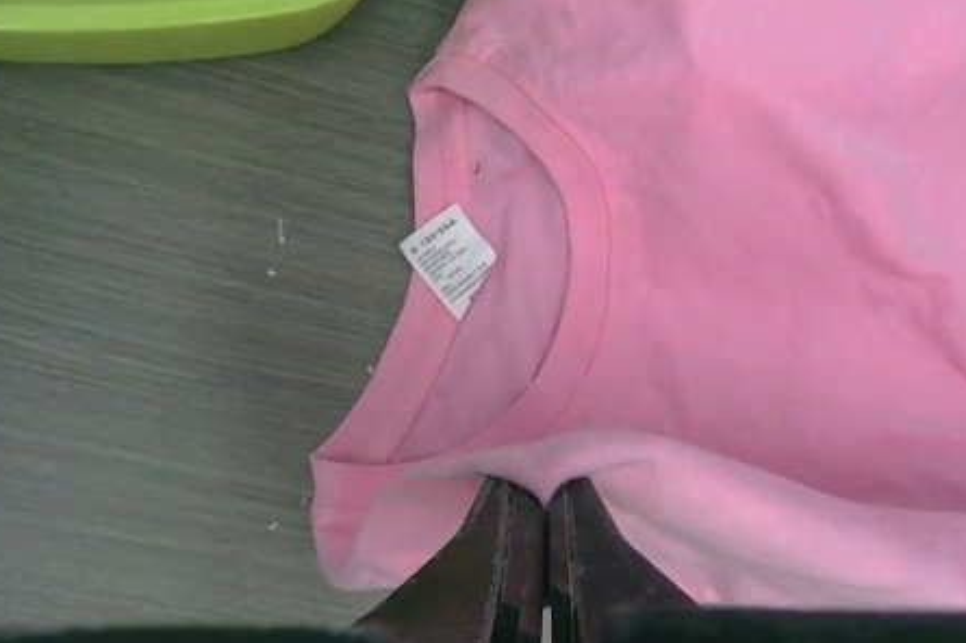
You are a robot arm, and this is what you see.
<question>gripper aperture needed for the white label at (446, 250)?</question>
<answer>3.1 cm</answer>
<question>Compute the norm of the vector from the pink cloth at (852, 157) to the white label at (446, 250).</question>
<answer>17.6 cm</answer>
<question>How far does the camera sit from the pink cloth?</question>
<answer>36.0 cm</answer>
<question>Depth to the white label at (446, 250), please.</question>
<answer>35.7 cm</answer>
